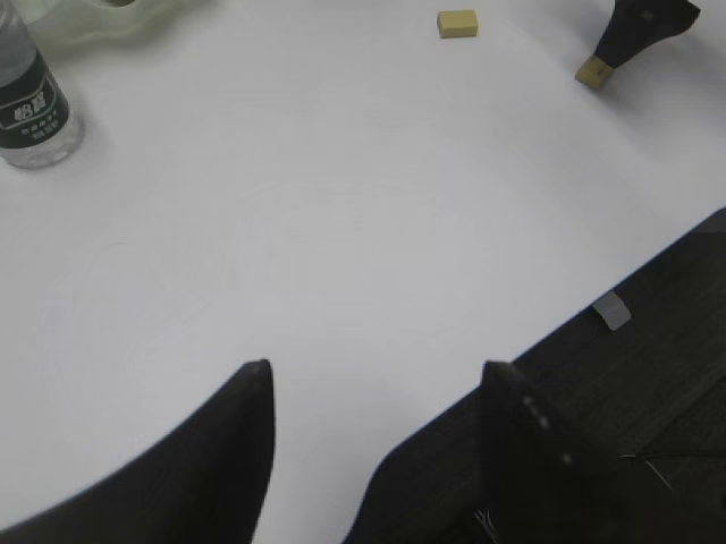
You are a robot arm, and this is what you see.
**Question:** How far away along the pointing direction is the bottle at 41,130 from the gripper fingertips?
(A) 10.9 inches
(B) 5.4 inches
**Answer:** (A) 10.9 inches

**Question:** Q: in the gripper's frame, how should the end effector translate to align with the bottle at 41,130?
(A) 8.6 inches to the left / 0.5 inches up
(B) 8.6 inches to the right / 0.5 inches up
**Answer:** (A) 8.6 inches to the left / 0.5 inches up

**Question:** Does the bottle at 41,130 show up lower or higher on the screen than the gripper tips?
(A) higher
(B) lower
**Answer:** (A) higher

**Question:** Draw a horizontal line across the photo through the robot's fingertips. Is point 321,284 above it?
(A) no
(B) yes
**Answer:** (B) yes

